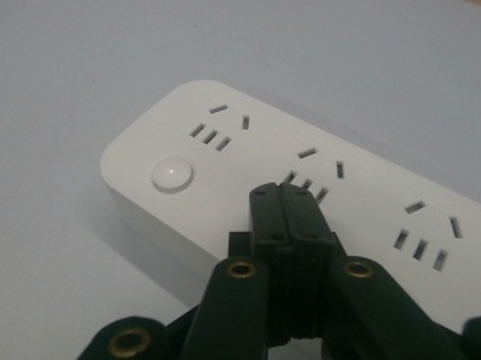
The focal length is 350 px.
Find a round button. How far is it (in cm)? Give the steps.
Pixel: (173, 172)
Endpoints: (152, 175), (192, 175)
Apparent size = 192 - 152 = 40 px
Physical size ≈ 1.4 cm
Depth = focal length * physical size / apparent size = 350 * 1.4 / 40 = 12.2 cm
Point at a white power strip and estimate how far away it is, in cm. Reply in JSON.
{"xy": [213, 144], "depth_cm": 13.5}
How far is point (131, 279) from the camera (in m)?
0.137
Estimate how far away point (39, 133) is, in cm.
18.1
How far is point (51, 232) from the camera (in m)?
0.149
